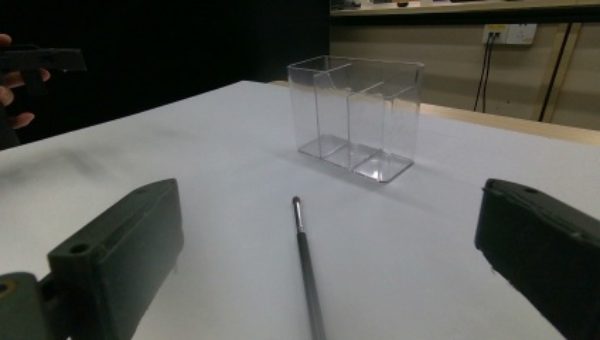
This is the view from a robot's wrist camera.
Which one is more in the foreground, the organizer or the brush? It's the brush.
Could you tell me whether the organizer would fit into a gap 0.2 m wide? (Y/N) Y.
